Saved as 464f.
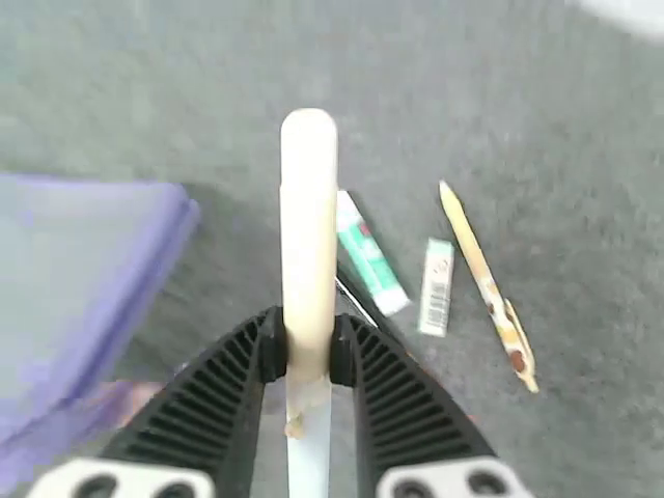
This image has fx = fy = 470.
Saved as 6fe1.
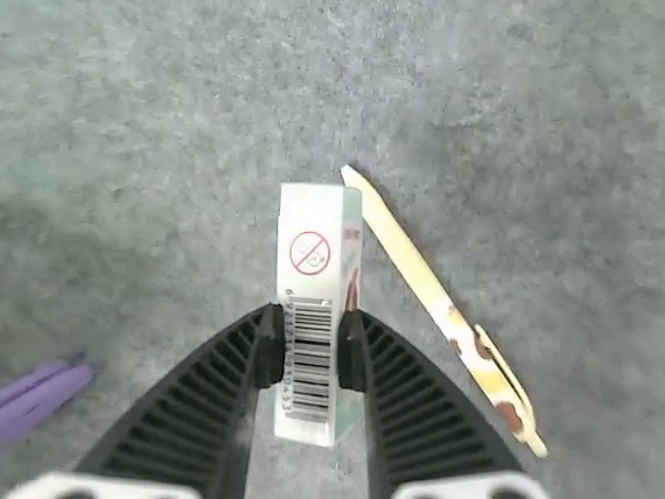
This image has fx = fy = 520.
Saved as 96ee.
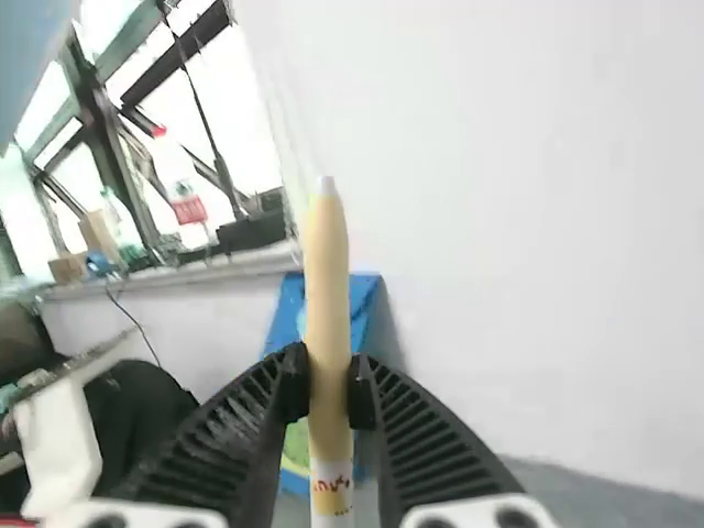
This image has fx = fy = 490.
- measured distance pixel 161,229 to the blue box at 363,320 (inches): 37.0
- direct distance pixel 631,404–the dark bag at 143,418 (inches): 28.5
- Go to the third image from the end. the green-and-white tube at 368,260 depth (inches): 11.5
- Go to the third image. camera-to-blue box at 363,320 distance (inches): 22.9
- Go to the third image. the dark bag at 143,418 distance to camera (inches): 32.4
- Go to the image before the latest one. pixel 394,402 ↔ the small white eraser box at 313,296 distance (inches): 1.6
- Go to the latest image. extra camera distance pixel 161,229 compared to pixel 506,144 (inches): 34.9
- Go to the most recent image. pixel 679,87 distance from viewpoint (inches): 13.6
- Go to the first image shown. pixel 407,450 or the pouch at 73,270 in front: pixel 407,450
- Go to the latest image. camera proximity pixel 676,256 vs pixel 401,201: pixel 676,256
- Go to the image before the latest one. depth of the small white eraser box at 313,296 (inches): 5.2
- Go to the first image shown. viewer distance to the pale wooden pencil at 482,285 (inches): 12.0
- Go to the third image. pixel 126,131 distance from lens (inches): 53.8
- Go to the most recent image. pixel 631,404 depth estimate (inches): 17.2
